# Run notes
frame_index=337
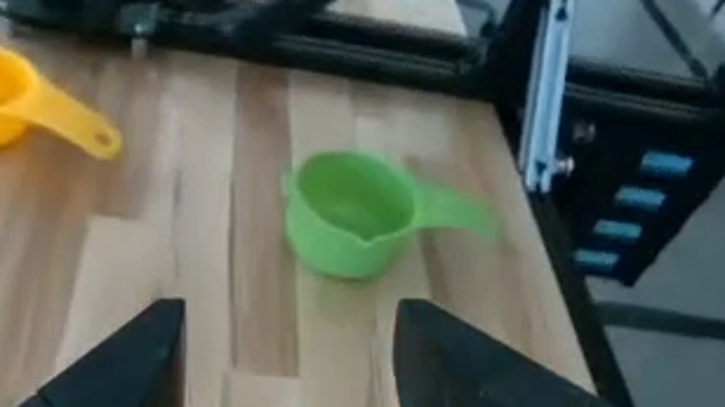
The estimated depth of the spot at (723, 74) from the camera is 0.76 meters.
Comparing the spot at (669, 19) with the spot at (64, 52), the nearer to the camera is the spot at (64, 52).
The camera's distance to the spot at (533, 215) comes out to 0.60 meters.
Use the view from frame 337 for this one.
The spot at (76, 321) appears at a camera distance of 0.41 meters.
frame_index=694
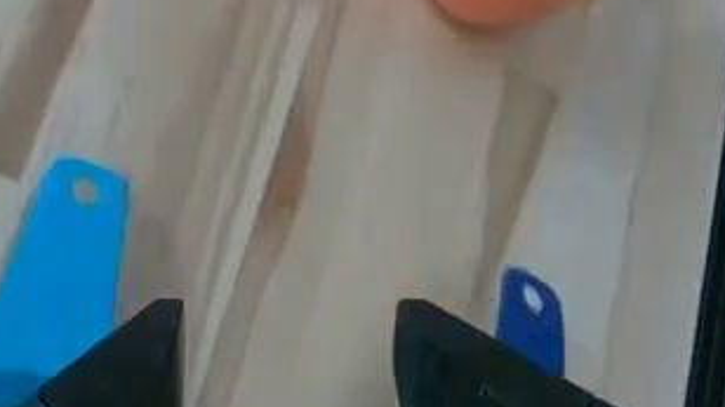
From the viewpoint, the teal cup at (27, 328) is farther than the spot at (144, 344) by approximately 0.14 meters.
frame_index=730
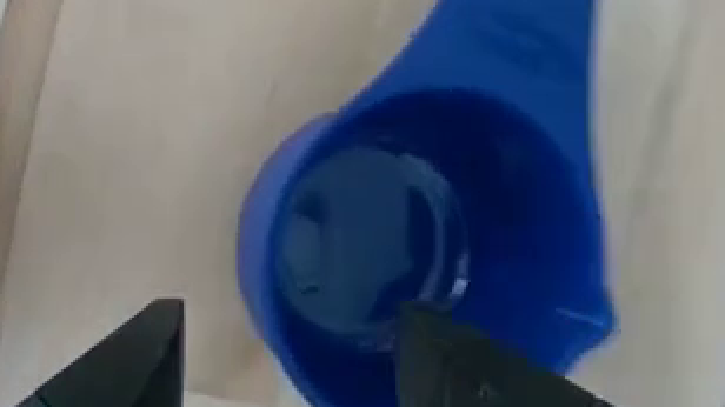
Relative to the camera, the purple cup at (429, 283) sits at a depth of 0.20 meters.
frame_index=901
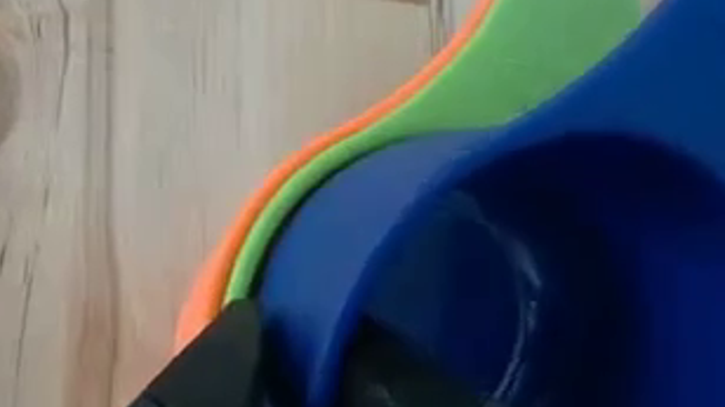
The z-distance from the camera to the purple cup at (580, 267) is 0.13 meters.
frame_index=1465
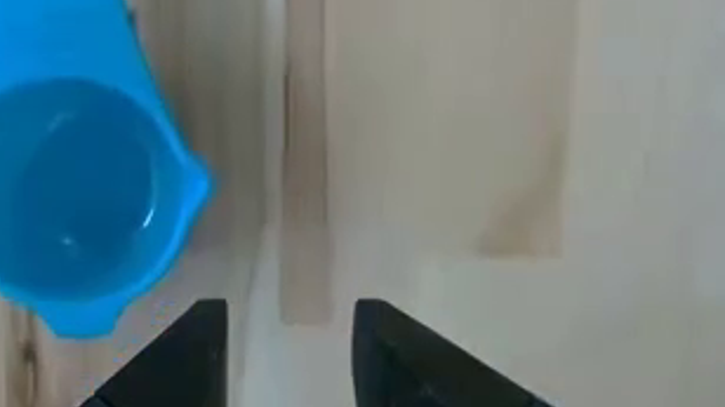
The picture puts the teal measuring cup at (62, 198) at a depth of 0.21 meters.
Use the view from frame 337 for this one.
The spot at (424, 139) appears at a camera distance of 0.63 meters.
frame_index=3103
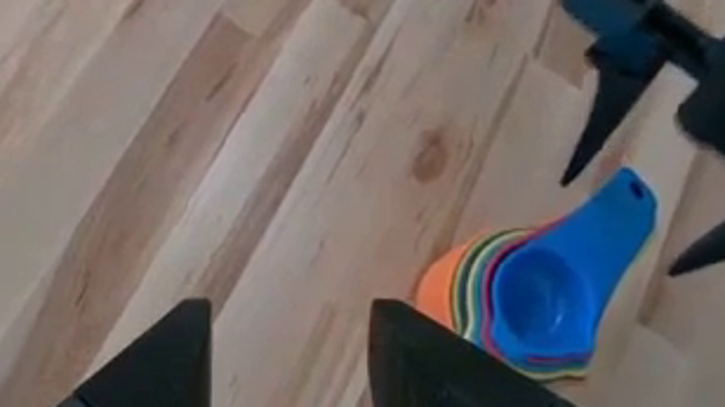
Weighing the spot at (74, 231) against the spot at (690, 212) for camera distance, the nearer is the spot at (74, 231).
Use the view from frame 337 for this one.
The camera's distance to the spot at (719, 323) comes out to 1.97 meters.
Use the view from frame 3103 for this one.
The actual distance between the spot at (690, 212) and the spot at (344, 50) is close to 0.25 meters.
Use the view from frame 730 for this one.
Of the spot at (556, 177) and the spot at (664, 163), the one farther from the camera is the spot at (664, 163).
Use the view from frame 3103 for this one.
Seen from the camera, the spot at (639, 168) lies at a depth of 0.52 meters.
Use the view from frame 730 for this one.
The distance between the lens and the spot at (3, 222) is 0.17 meters.
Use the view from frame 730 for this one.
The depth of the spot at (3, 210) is 0.17 meters.
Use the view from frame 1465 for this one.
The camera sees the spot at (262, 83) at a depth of 0.23 meters.
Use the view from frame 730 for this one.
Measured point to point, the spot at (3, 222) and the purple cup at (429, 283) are 0.11 meters apart.
